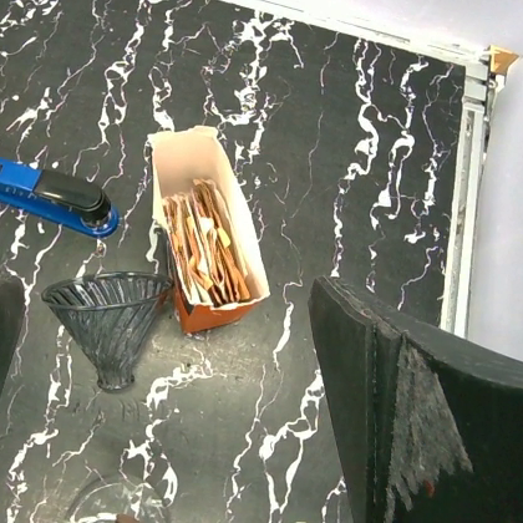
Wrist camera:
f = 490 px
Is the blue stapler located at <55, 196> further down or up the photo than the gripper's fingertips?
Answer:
Up.
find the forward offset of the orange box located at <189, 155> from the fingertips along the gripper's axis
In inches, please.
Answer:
7.9 in.
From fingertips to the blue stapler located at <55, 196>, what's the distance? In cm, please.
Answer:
30.1 cm.
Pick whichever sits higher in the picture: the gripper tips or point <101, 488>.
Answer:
The gripper tips.
